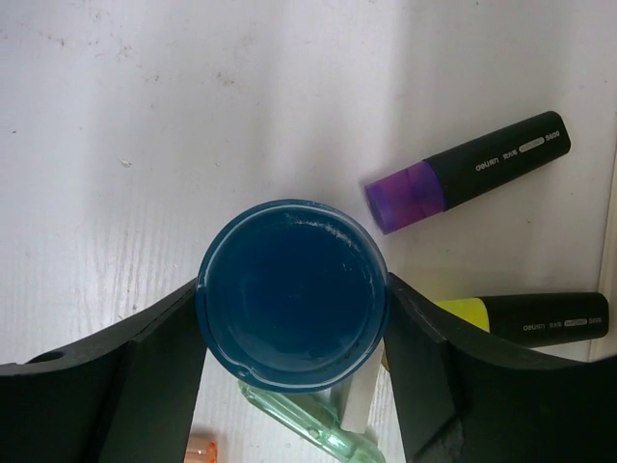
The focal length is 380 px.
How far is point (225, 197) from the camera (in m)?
0.190
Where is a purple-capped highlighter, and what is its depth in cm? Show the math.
Pixel: (455, 176)
Edge pixels: (371, 213), (564, 127)
Size in the image = √((564 - 371)² + (213 - 127)²) = 211 px
Real size ≈ 10.5 cm
Distance = focal length × real size / size in the image = 380 × 10.5 / 211 = 18.9 cm
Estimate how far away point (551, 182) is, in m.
0.198
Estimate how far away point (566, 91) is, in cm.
19.7
